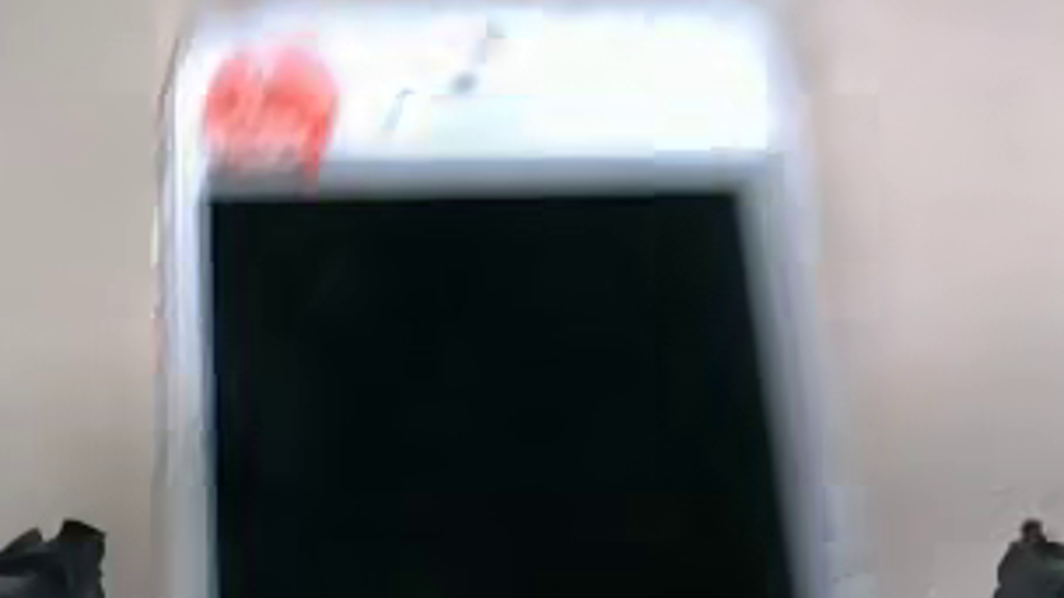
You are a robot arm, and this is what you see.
Operator: What's the little red sticker's width? Tell me briefly.
Robot: To fit around the little red sticker, the fingers should spread 1.2 cm.
Operator: Kindly provide the distance between the little red sticker @ (271, 99) and the white smartphone @ (397, 208). Tell me briefly.
Robot: From the little red sticker @ (271, 99) to the white smartphone @ (397, 208) it is 1.6 cm.
